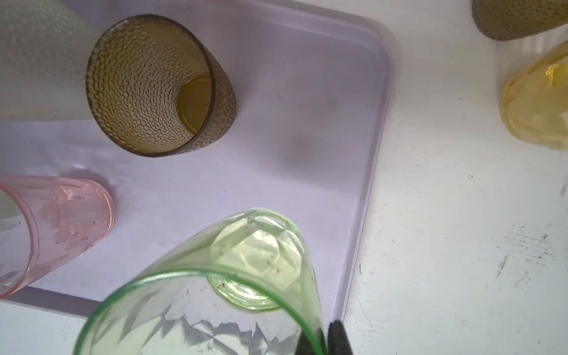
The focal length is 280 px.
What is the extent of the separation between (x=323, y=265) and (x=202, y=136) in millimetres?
144

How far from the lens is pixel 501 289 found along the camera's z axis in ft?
0.730

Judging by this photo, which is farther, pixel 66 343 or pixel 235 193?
pixel 66 343

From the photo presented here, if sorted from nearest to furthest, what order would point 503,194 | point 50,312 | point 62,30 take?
1. point 62,30
2. point 503,194
3. point 50,312

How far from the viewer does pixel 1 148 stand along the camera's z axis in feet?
0.898

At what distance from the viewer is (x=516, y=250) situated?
0.714ft

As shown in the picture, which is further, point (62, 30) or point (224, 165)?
point (224, 165)

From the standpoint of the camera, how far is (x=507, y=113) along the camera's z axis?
19.8cm

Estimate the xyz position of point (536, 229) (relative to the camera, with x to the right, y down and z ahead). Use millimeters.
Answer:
(222, 43, 213)

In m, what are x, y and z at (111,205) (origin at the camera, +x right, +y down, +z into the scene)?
(-0.145, 0.022, 0.261)

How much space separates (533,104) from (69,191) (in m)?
0.332

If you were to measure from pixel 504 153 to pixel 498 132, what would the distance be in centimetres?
1.8

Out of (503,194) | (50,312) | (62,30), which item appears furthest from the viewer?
(50,312)

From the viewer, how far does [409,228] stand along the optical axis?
23.0 cm

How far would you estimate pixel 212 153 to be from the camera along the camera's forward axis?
246 mm

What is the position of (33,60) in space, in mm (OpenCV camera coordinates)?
(-122, -54, 157)

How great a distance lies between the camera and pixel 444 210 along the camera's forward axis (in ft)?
0.734

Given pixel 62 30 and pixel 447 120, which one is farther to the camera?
pixel 447 120

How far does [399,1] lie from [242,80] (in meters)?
0.142

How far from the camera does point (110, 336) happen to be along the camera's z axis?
0.310ft

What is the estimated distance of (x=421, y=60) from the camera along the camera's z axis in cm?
21.5

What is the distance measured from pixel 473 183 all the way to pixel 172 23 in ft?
0.802

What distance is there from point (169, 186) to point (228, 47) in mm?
121
